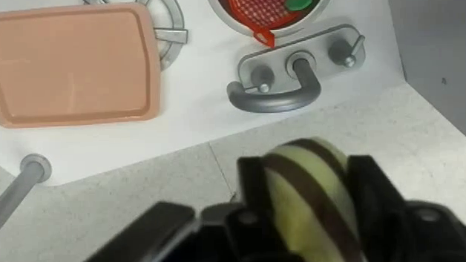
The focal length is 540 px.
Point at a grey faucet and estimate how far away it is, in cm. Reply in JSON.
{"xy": [279, 101], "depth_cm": 55.9}
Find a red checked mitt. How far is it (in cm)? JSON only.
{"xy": [253, 4], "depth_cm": 68.0}
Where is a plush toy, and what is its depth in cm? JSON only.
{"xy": [311, 219], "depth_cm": 15.4}
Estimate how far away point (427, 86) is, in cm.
59.2
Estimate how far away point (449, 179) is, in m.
1.197
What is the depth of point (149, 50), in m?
0.670
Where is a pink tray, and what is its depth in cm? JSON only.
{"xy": [70, 67], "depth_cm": 68.6}
